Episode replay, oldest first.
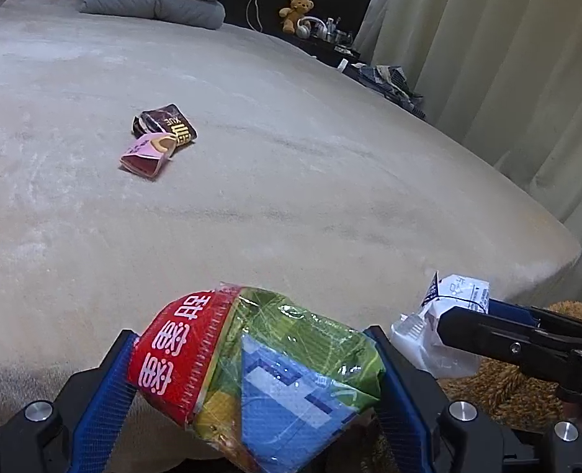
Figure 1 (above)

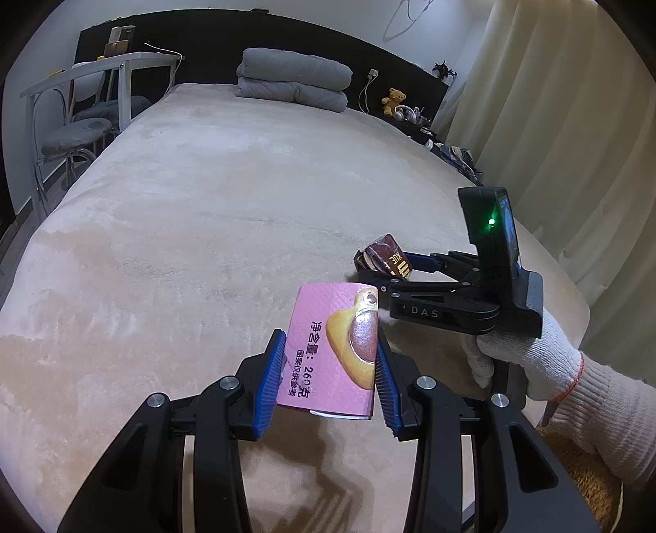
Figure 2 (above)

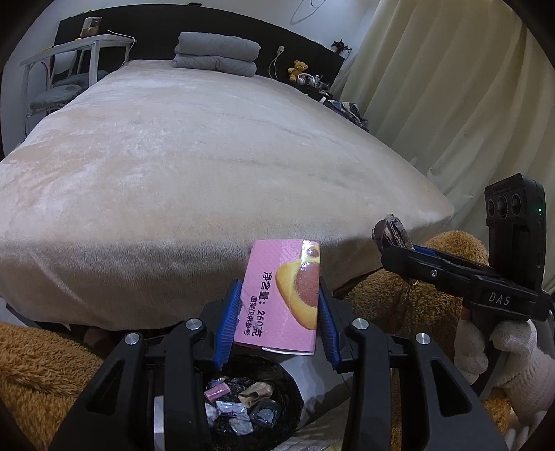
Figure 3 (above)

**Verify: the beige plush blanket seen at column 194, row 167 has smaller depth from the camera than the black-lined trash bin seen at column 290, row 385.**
Yes

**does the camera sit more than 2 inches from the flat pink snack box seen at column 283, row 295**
Yes

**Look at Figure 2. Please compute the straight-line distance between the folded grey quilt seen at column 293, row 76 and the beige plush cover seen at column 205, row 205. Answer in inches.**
Approximately 47.7 inches

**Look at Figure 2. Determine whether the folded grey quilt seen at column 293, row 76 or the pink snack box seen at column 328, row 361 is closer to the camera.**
The pink snack box

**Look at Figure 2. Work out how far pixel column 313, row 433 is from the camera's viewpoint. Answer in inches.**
Approximately 6.0 inches

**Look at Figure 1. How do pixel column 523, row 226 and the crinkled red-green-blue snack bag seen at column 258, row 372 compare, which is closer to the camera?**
The crinkled red-green-blue snack bag seen at column 258, row 372

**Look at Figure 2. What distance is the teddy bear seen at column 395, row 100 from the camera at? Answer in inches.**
Approximately 65.3 inches

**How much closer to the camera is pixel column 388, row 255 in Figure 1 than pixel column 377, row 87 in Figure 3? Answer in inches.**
42.5 inches

